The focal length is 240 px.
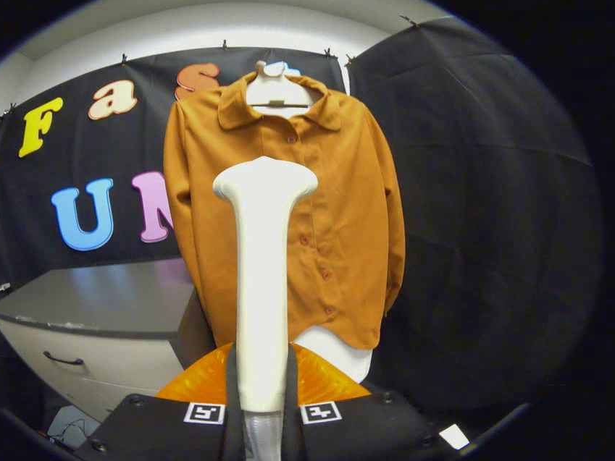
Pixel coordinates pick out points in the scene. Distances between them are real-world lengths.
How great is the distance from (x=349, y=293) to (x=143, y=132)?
1001mm

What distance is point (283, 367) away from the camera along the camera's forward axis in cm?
10.5

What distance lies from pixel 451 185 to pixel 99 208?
1.321 meters

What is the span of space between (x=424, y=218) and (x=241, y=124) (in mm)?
720

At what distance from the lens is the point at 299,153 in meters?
0.415

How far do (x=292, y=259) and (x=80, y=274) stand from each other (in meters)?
0.537

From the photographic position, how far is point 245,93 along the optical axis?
0.358m

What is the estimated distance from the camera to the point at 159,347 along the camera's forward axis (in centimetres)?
23.4

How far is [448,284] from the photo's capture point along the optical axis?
706mm

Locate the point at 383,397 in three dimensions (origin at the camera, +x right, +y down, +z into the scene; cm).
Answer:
(3.4, 7.1, 6.6)

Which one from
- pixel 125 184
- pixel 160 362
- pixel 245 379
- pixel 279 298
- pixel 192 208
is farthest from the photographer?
pixel 125 184

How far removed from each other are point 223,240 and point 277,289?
0.959ft

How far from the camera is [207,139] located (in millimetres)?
367

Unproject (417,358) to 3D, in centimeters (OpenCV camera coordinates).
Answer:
(49.9, 59.0, 78.0)

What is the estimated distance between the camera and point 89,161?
61.8 cm

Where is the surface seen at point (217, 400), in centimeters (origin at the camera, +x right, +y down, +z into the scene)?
(-3.2, 7.8, 6.5)

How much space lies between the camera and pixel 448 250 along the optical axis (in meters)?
0.712

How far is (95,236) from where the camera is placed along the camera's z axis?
0.682 meters

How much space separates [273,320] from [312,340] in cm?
39.0

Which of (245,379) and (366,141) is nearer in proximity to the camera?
(245,379)

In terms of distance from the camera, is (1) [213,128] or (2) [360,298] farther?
(2) [360,298]

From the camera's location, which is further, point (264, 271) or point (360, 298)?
point (360, 298)

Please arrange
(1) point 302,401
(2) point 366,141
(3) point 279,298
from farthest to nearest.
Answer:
(2) point 366,141 → (3) point 279,298 → (1) point 302,401
